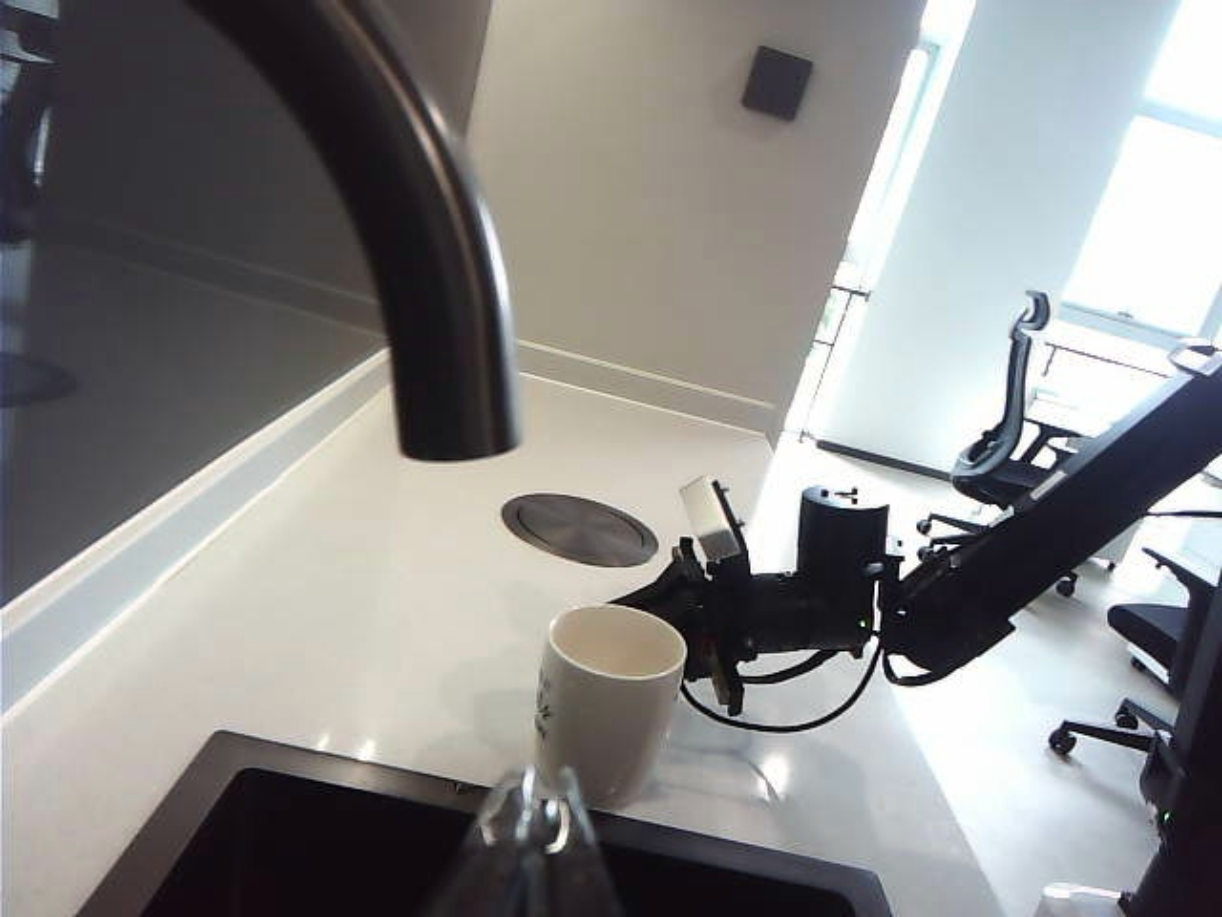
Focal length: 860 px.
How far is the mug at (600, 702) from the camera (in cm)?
51.7
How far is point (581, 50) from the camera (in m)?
1.281
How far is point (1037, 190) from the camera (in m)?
4.059
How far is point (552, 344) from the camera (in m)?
1.418
